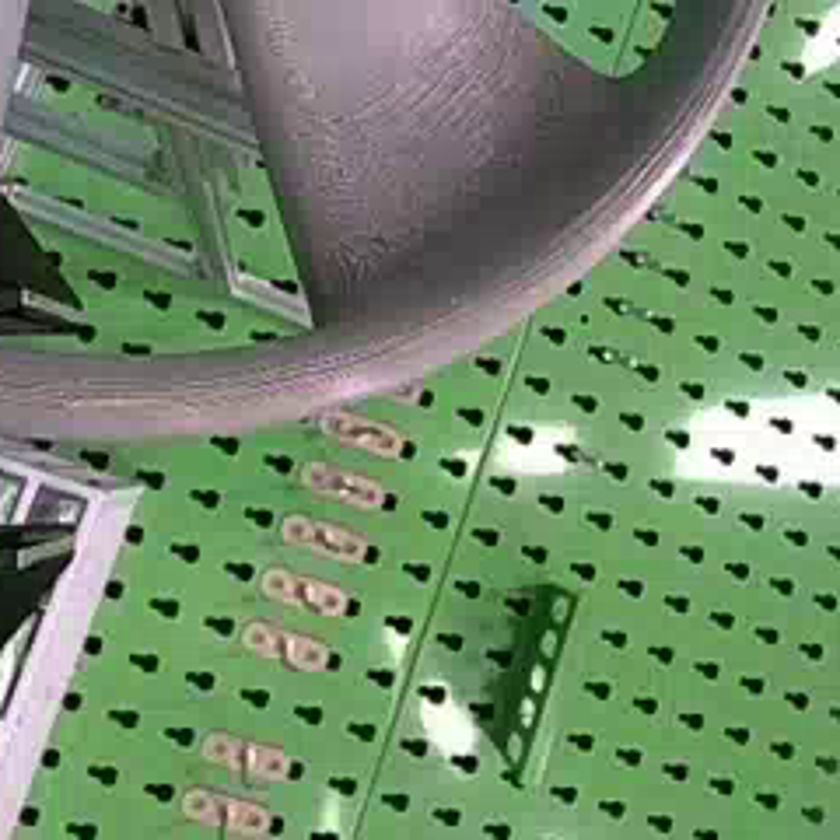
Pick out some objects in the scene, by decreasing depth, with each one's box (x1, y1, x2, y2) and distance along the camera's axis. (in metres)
1. beige metal connector plate: [280, 514, 371, 564], 0.675 m
2. green metal bracket: [483, 584, 581, 788], 0.640 m

